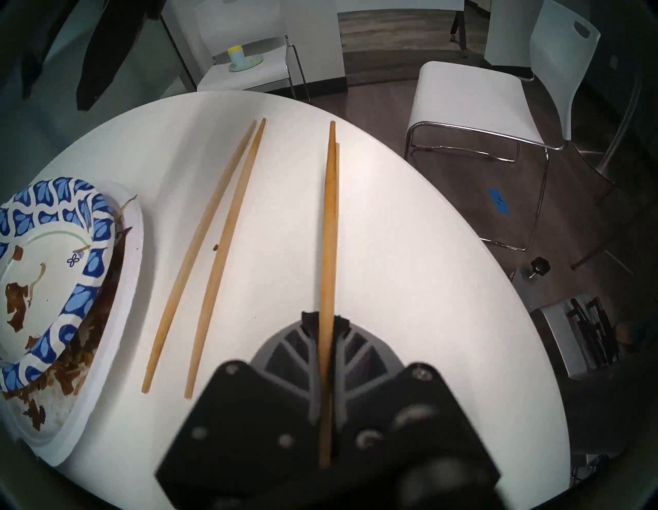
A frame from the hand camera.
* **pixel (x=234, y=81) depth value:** 104.0 centimeters
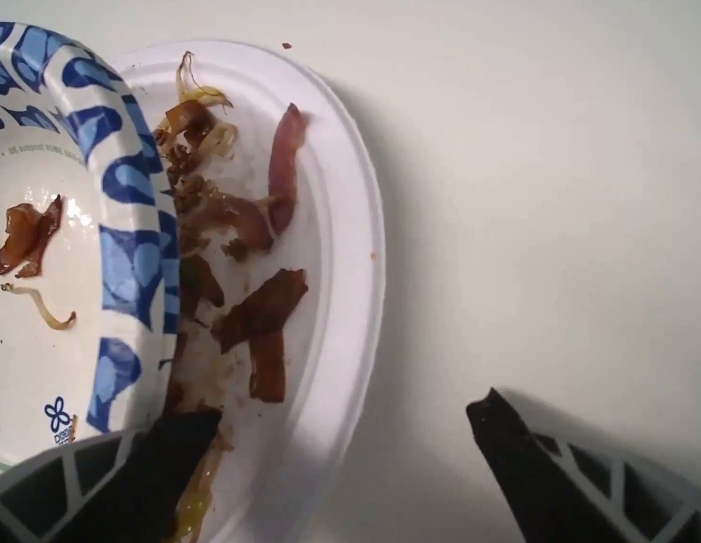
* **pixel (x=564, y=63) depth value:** 16.7 centimeters
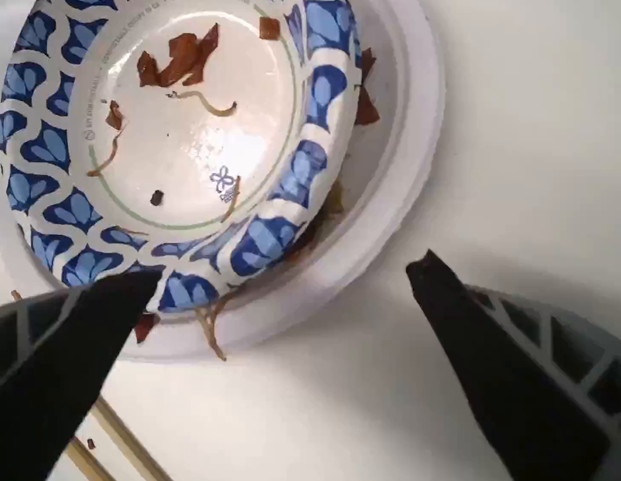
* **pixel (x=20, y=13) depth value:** 30.1 centimeters
